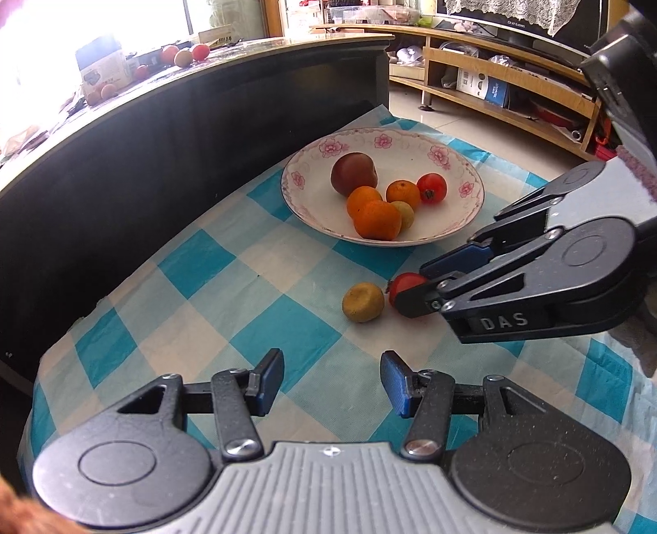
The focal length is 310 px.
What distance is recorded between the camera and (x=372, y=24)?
3.469 feet

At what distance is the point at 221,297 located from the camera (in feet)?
0.741

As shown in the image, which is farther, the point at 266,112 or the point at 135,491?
the point at 266,112

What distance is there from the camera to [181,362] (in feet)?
0.635

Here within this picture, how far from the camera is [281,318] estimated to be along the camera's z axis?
0.214m

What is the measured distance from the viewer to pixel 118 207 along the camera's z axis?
0.223m

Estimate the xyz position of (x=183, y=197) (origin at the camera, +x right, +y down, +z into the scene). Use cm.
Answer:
(-14.4, -8.5, 26.6)

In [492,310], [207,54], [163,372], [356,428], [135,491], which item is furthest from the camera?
[207,54]

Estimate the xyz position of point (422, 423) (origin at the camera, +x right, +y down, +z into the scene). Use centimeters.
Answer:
(2.4, 3.6, 7.1)

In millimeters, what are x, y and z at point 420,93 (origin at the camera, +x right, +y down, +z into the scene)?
(473, -1006, 1326)

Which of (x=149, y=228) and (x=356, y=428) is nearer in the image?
(x=356, y=428)

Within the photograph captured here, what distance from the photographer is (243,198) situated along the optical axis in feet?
0.950

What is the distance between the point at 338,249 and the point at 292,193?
63 millimetres

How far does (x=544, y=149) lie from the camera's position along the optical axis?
91.8cm

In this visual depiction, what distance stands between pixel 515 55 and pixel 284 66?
3.283 ft

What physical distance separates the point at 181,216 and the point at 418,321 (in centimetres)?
23.9

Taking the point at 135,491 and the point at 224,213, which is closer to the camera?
the point at 135,491

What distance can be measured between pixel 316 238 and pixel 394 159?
0.437 ft

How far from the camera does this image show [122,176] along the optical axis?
21.0 centimetres

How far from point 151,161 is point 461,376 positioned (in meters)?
0.299

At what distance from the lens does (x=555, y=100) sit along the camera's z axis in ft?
2.147

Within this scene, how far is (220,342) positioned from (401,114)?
1.265 meters

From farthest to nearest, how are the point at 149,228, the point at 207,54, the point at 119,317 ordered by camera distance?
the point at 207,54, the point at 149,228, the point at 119,317
